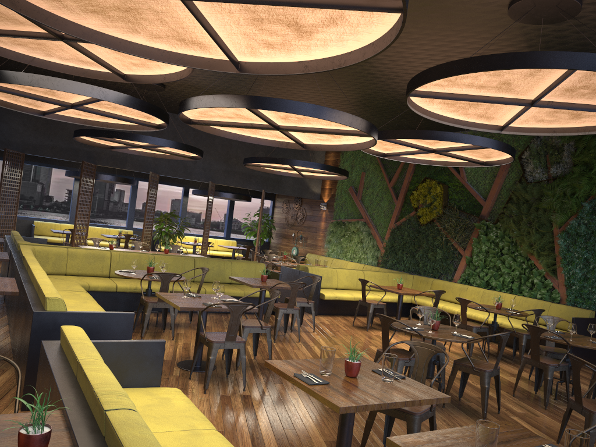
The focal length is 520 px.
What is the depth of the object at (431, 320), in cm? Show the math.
Edge pixels: (432, 312), (429, 333)
Real size ≈ 22.5 cm
Apparent size = √((432 - 429)² + (333 - 312)²) = 21 px
Depth = focal length · real size / apparent size = 520 · 22.5 / 21 = 557.1 cm
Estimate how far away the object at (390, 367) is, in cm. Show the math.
Edge pixels: (390, 353), (387, 382)
Real size ≈ 19.5 cm
Apparent size = √((390 - 387)² + (382 - 353)²) = 29 px
Depth = focal length · real size / apparent size = 520 · 19.5 / 29 = 349.7 cm
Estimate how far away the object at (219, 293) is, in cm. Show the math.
Edge pixels: (219, 283), (219, 300)
Real size ≈ 19.2 cm
Apparent size = 300 - 283 = 17 px
Depth = focal length · real size / apparent size = 520 · 19.2 / 17 = 587.3 cm
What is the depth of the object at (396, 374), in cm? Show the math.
Edge pixels: (373, 369), (405, 378)
Real size ≈ 23.6 cm
Apparent size = √((405 - 373)² + (378 - 369)²) = 33 px
Depth = focal length · real size / apparent size = 520 · 23.6 / 33 = 371.9 cm
